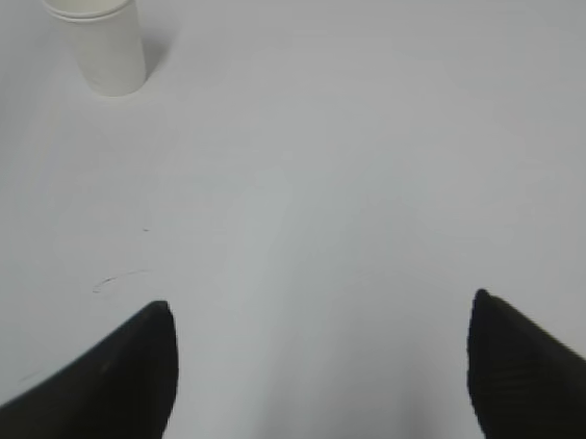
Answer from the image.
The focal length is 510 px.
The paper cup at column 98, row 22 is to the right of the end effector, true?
No.

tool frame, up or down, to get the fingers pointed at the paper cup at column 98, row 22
Move up.

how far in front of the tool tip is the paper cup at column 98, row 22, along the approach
0.340 m along the approach axis.

